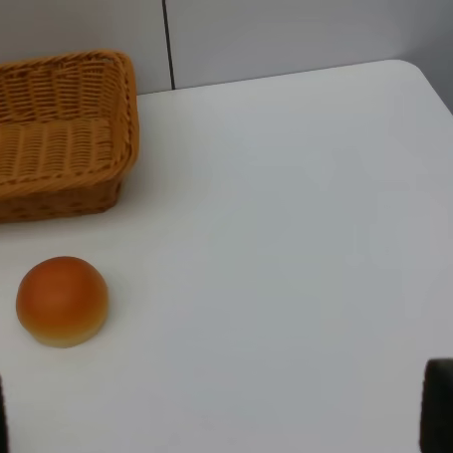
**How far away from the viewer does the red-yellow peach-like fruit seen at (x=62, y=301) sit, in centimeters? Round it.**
42 cm

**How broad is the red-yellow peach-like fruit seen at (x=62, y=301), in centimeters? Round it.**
7 cm

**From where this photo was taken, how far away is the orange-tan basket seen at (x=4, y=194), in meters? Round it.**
0.48 m

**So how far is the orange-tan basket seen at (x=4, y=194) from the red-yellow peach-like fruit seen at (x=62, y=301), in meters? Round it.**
0.11 m

